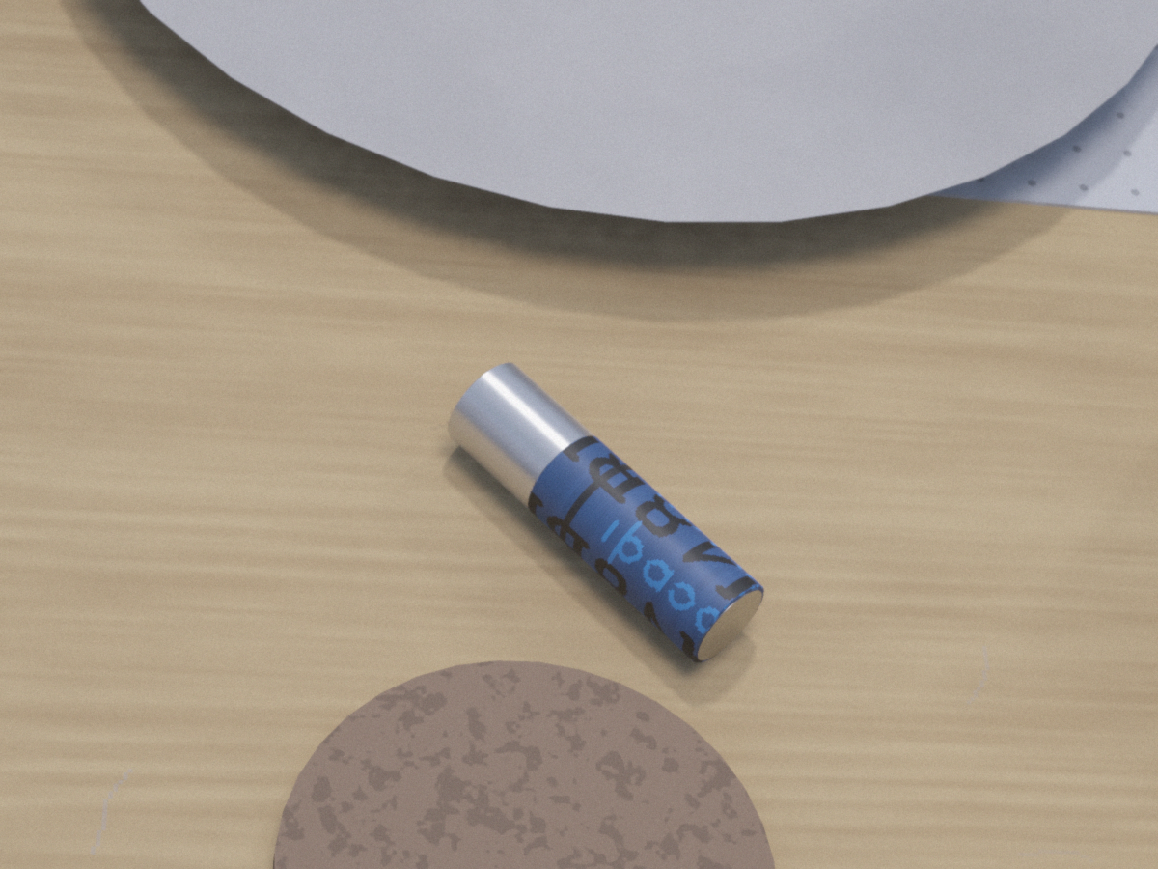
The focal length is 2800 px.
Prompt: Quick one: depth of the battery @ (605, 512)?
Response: about 19.8 inches

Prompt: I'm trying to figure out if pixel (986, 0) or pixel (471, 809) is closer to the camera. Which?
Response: pixel (471, 809)

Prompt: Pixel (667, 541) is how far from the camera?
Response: about 19.6 inches

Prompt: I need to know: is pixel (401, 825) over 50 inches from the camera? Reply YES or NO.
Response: NO

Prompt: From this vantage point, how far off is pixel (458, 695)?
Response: about 19.3 inches

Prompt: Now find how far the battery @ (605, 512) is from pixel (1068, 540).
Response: about 3.7 inches

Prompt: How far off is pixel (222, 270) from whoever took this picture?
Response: about 21.5 inches

